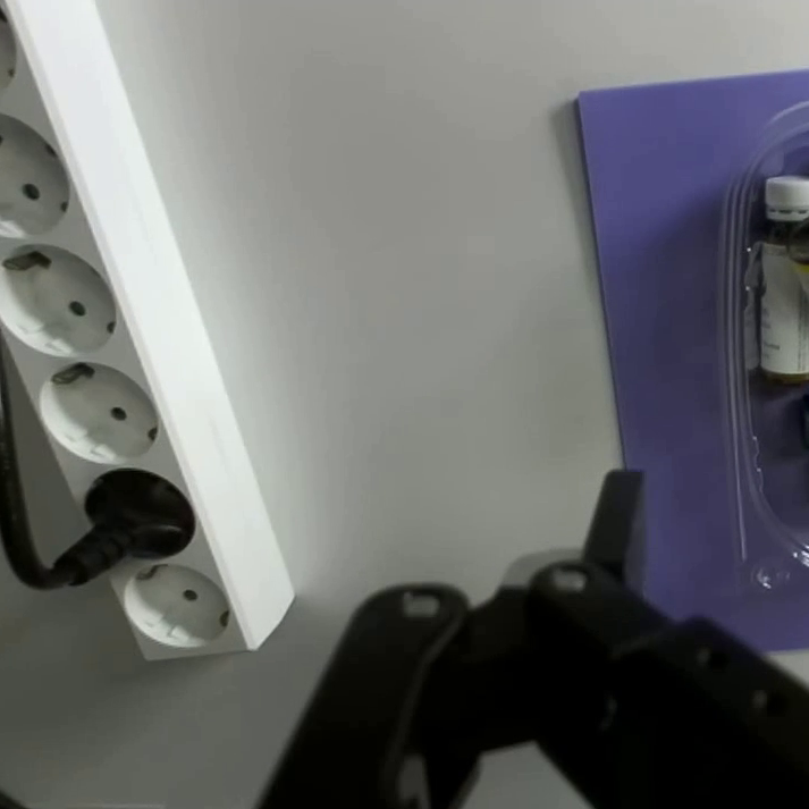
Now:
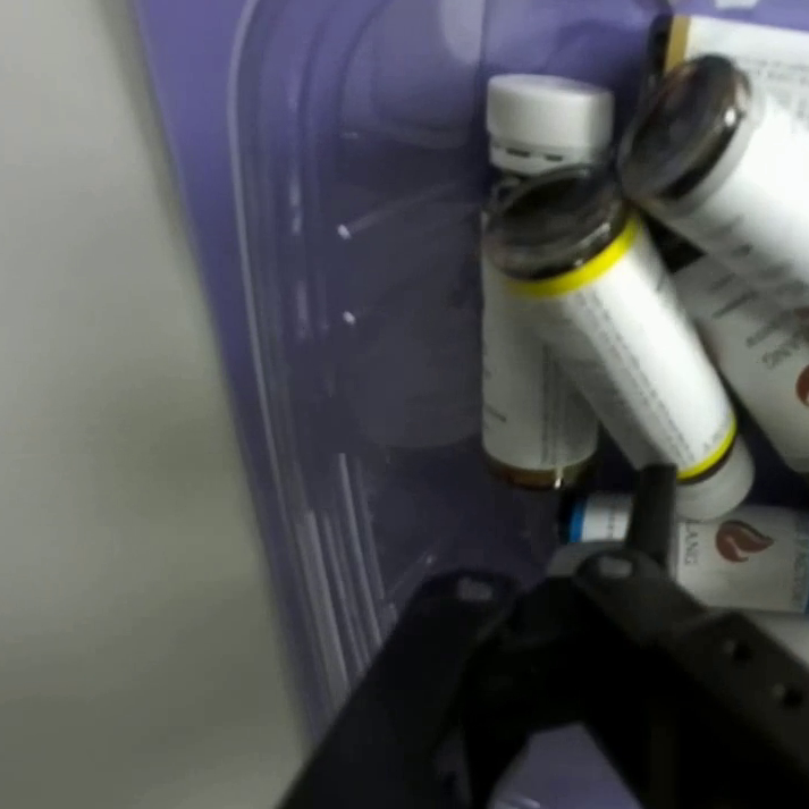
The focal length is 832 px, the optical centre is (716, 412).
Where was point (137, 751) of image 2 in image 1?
hidden
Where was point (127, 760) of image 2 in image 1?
hidden
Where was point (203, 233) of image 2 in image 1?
[606, 281]
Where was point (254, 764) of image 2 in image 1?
hidden
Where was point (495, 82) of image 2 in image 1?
[769, 181]
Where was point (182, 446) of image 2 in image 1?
[579, 407]
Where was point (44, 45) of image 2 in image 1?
[538, 198]
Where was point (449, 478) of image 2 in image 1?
[729, 403]
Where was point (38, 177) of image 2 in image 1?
[524, 264]
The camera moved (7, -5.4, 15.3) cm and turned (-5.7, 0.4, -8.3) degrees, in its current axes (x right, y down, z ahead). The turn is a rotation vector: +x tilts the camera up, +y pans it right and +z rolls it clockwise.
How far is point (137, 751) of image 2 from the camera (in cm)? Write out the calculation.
Match in image 1: hidden, so can't triangulate
Estimated depth ~ 25.2 cm
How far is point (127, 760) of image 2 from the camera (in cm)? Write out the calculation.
Match in image 1: hidden, so can't triangulate
Estimated depth ~ 25.4 cm
